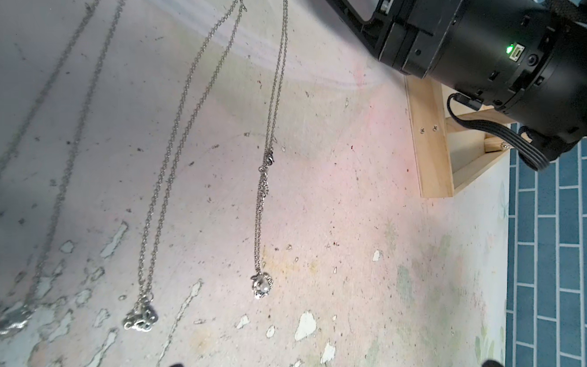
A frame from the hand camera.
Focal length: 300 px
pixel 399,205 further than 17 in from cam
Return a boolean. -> false
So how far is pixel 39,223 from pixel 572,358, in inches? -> Looks like 32.9 in.
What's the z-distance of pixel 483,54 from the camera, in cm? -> Estimated at 15.7 cm.
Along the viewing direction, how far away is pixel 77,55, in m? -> Its depth is about 0.143 m.
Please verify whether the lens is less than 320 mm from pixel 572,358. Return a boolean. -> false
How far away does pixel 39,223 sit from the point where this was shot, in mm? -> 131 mm, roughly.
